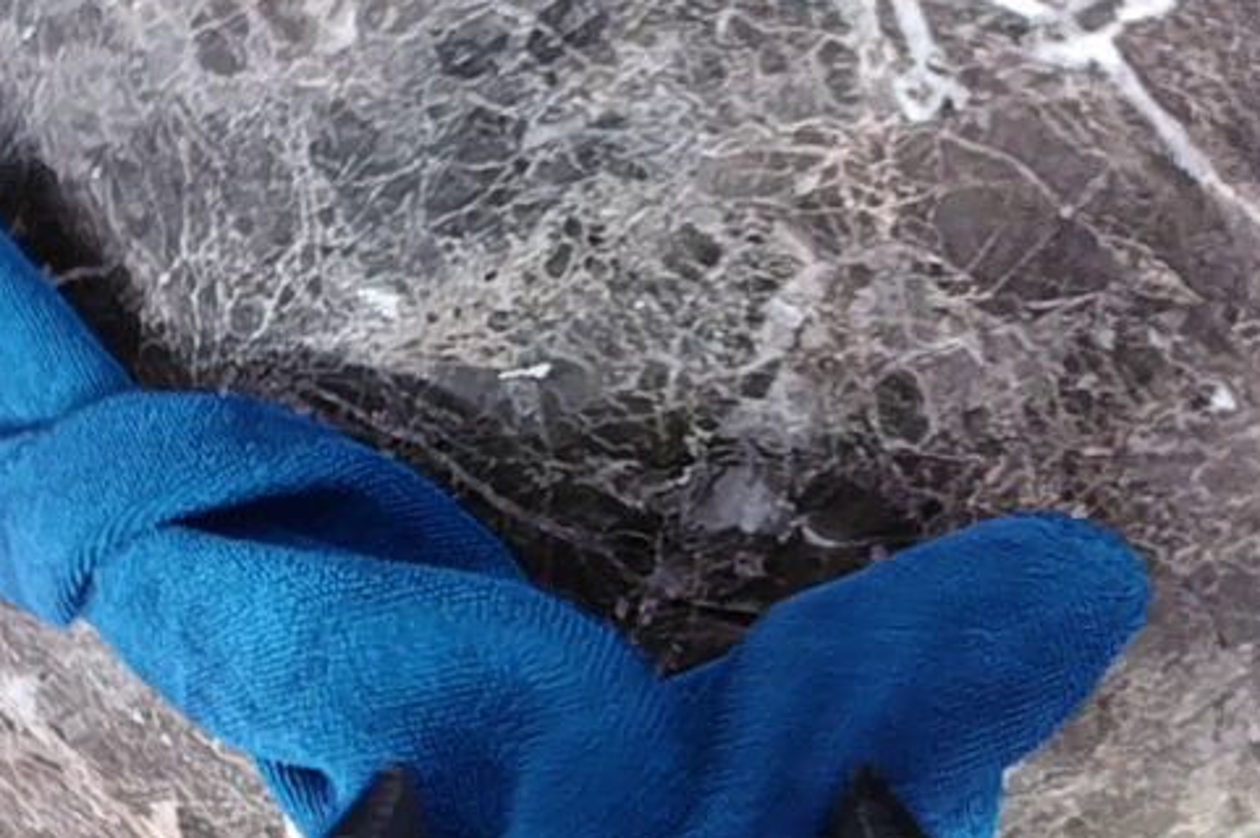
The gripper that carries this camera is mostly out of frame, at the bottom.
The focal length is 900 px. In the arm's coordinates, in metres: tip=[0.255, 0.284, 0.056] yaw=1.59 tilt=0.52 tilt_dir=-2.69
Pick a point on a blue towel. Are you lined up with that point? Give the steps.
Blue towel: pixel (630, 815)
Going straight down, the gripper lands at: (623, 807)
Error right in the picture: about 0.002 m
Error up in the picture: about 0.001 m
Picture right, in the arm's axes = (cos(yaw), sin(yaw)) = (cos(1.59), sin(1.59)) = (-0.019, 1.000)
Picture up, in the arm's axes = (-sin(yaw), cos(yaw)) = (-1.000, -0.019)
Move = error right * picture right + error up * picture up = 0.002 * (-0.019, 1.000) + 0.001 * (-1.000, -0.019) = (-0.001, 0.002) m
Goal = tip + move = (0.255, 0.284) + (-0.001, 0.002) = (0.254, 0.286) m
Length of the move = sqrt((-0.001)^2 + 0.002^2) = 0.002 m
Lined up (within 0.02 m)? 0.002 < 0.02, so yes
